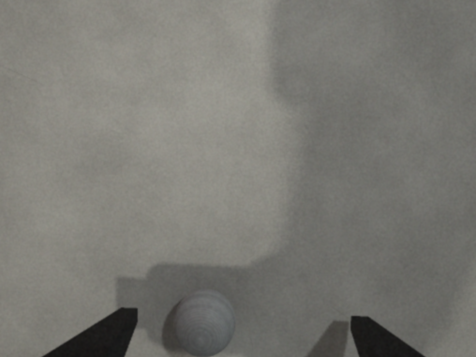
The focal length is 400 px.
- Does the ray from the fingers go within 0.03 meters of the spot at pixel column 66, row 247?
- No
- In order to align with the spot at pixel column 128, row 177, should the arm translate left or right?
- That's left.
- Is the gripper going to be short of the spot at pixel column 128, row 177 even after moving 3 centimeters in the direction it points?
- No
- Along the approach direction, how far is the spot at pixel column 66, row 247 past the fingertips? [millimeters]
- It's 15 millimeters.
